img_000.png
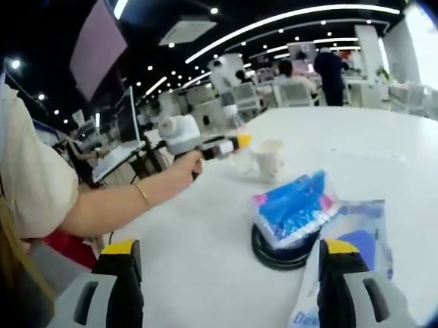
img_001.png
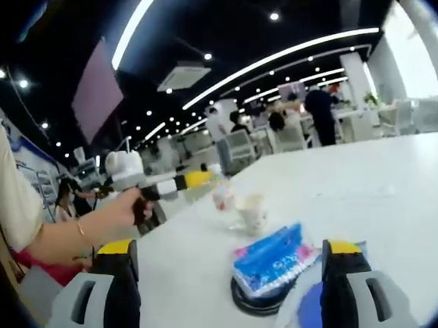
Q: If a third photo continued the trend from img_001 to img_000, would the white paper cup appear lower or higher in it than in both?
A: higher
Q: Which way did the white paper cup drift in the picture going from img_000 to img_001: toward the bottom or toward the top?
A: toward the bottom
